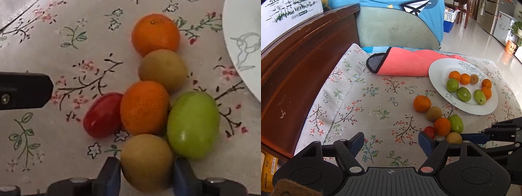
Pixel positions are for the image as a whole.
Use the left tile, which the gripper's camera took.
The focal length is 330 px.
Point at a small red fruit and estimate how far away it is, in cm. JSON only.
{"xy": [103, 115], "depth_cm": 19.1}
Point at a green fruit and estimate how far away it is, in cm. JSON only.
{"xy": [192, 125], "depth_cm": 16.2}
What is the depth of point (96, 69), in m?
0.236
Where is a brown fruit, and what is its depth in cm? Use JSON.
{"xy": [163, 71], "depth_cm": 19.3}
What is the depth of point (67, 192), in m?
0.087
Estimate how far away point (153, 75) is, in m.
0.195
